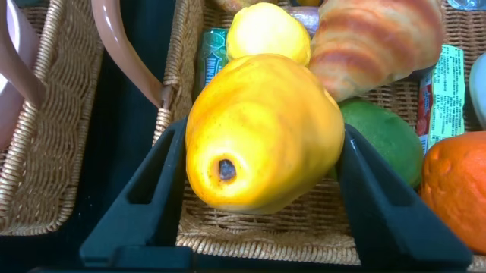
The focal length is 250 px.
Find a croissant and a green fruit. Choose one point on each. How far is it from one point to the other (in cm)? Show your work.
Croissant: at (377, 38), depth ≈ 14.9 cm
Green fruit: at (383, 140), depth ≈ 15.6 cm
Difference in the image plane ≈ 6.3 cm
Depth difference = 15.6 − 14.9 = 0.7 cm
Distance = √(difference in the image plane² + depth difference²) = √(6.3² + 0.7²) = 6.3 cm
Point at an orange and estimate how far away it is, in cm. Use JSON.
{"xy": [456, 189], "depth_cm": 14.5}
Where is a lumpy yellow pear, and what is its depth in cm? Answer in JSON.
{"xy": [261, 133], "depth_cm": 8.1}
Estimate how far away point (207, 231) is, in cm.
16.4
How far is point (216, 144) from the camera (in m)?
0.08
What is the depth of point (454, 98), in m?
0.21
